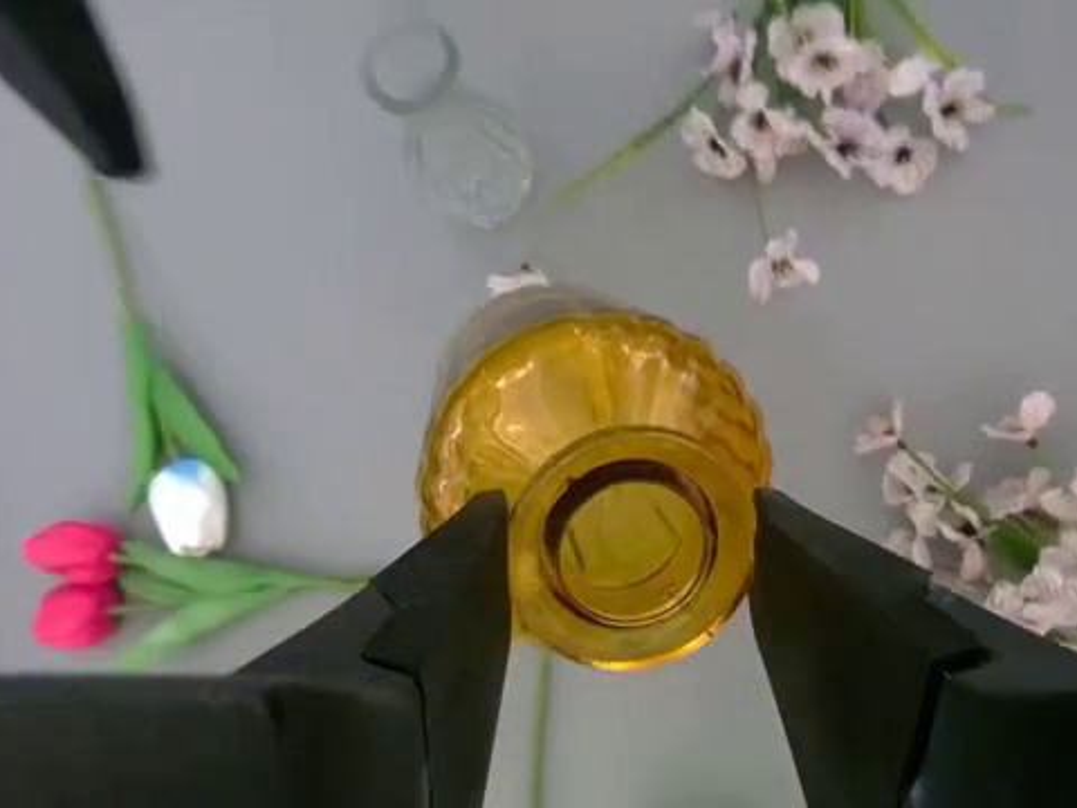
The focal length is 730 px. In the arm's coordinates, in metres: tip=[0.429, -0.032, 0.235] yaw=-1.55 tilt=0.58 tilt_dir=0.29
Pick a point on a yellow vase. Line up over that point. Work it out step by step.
Yellow vase: at (593, 411)
Where the gripper would land: (629, 537)
Offset right in the image ~ -0.005 m
Offset up in the image ~ 0.019 m
Image right, in the arm's axes = (cos(yaw), sin(yaw)) = (cos(-1.55), sin(-1.55)) = (0.021, -1.000)
Image up, in the arm's axes = (-sin(yaw), cos(yaw)) = (1.000, 0.021)
Move = offset right * image right + offset up * image up = -0.005 * (0.021, -1.000) + 0.019 * (1.000, 0.021) = (0.019, 0.005) m
Goal = tip + move = (0.429, -0.032) + (0.019, 0.005) = (0.448, -0.027) m
Length of the move = sqrt(0.019**2 + 0.005**2) = 0.01965 m
Lined up before moving (within 0.02 m)? 0.01965 < 0.02, so yes
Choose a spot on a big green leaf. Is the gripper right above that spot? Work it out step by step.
Big green leaf: at (185, 425)
Where the gripper would land: (629, 537)
Offset right in the image ~ -0.248 m
Offset up in the image ~ 0.067 m
Image right, in the arm's axes = (cos(yaw), sin(yaw)) = (cos(-1.55), sin(-1.55)) = (0.021, -1.000)
Image up, in the arm's axes = (-sin(yaw), cos(yaw)) = (1.000, 0.021)
Move = offset right * image right + offset up * image up = -0.248 * (0.021, -1.000) + 0.067 * (1.000, 0.021) = (0.062, 0.249) m
Goal = tip + move = (0.429, -0.032) + (0.062, 0.249) = (0.491, 0.217) m
Length of the move = sqrt(0.062**2 + 0.249**2) = 0.257 m
Lined up (within 0.02 m)? 0.257 >= 0.02, so no
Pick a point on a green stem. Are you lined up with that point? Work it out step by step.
Green stem: at (947, 59)
Where the gripper would land: (629, 537)
Offset right in the image ~ 0.135 m
Offset up in the image ~ 0.225 m
Image right, in the arm's axes = (cos(yaw), sin(yaw)) = (cos(-1.55), sin(-1.55)) = (0.021, -1.000)
Image up, in the arm's axes = (-sin(yaw), cos(yaw)) = (1.000, 0.021)
Move = offset right * image right + offset up * image up = 0.135 * (0.021, -1.000) + 0.225 * (1.000, 0.021) = (0.228, -0.130) m
Goal = tip + move = (0.429, -0.032) + (0.228, -0.130) = (0.657, -0.162) m
Length of the move = sqrt(0.228**2 + (-0.130)**2) = 0.262 m
Lined up (within 0.02 m)? 0.262 >= 0.02, so no
